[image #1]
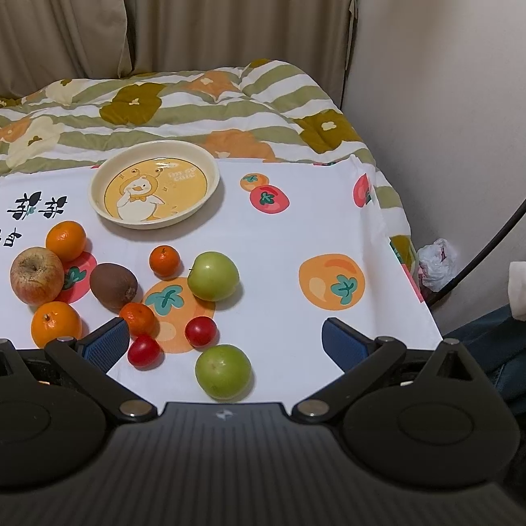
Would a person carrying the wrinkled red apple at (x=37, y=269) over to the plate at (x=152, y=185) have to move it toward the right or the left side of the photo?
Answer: right
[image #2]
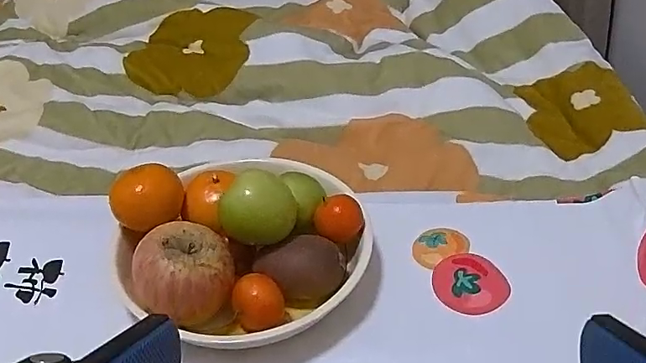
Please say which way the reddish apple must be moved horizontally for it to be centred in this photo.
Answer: right
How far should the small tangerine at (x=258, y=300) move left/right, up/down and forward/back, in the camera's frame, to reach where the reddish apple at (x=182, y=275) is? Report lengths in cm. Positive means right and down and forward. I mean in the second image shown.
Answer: (-4.6, -1.8, -1.9)
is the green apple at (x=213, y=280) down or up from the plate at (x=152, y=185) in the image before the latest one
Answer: down
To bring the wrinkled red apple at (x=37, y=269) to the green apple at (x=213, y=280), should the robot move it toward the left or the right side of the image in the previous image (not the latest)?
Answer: right
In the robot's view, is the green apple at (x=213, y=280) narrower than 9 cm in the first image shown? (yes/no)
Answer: Yes.
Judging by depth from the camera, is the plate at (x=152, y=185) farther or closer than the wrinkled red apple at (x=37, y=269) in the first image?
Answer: farther
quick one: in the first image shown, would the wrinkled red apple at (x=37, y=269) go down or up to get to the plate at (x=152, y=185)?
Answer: up
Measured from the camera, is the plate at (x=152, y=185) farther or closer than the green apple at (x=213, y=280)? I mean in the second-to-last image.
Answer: farther
